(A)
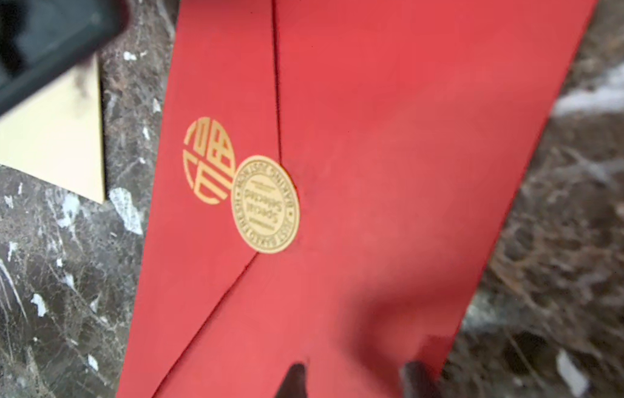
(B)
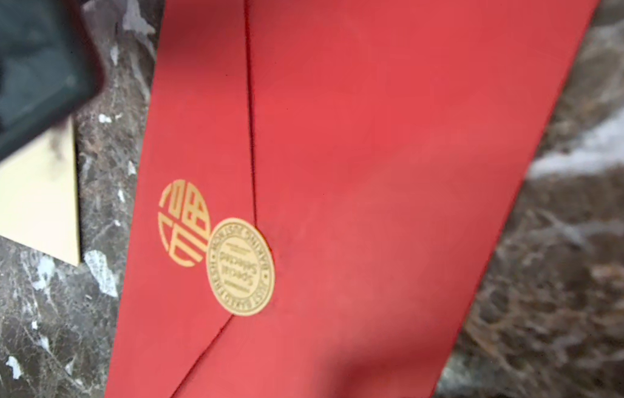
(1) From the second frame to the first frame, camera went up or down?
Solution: down
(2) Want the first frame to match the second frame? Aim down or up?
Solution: up
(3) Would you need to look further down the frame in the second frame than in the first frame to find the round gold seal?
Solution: yes
